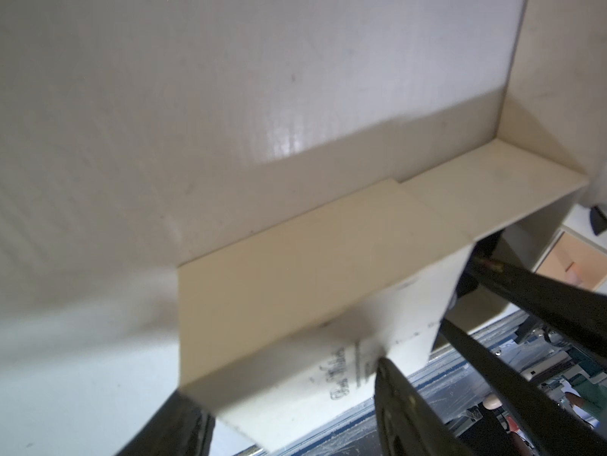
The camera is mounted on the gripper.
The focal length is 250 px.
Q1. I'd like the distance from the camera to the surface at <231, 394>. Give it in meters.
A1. 0.062 m

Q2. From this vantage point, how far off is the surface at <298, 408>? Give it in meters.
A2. 0.086 m

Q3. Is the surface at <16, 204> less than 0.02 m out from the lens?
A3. nope

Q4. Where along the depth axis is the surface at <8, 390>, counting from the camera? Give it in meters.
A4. 0.079 m

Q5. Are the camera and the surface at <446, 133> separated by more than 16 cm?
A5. nope

